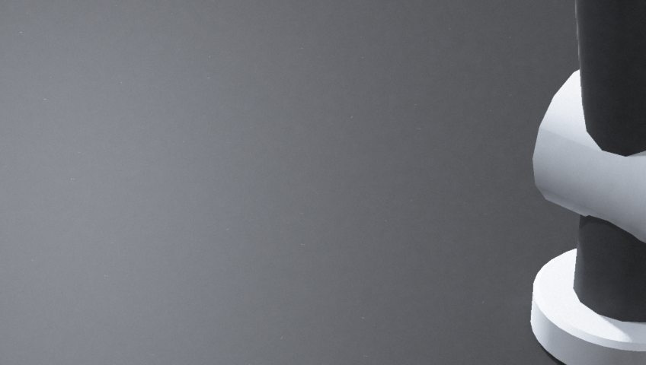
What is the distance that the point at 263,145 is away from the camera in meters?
1.419

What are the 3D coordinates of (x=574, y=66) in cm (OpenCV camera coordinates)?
(24.8, -11.5, 156.3)

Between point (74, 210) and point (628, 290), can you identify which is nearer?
point (628, 290)

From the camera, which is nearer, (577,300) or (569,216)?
(577,300)

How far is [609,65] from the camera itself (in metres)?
1.010

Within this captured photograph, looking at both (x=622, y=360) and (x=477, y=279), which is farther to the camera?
(x=477, y=279)

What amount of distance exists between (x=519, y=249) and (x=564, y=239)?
0.041 meters

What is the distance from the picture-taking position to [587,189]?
1.078 meters

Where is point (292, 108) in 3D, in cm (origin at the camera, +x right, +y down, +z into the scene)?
(-2.9, -7.0, 148.3)

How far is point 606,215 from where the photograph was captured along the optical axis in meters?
1.080

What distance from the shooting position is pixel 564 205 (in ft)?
3.676

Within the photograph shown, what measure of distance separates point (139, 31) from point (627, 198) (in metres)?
0.718

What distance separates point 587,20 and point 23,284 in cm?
49.0

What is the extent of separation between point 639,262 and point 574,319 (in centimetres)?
6.4

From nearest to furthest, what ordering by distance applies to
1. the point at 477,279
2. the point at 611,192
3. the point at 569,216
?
the point at 611,192, the point at 477,279, the point at 569,216

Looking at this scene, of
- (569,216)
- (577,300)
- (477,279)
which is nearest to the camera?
(577,300)

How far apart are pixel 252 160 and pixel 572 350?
390mm

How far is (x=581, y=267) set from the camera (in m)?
1.132

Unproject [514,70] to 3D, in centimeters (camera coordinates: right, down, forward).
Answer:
(18.8, -11.0, 155.5)

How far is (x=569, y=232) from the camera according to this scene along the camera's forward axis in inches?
50.87

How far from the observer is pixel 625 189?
1.054 metres

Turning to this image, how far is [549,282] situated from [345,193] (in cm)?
24.3

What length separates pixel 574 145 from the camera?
3.529ft
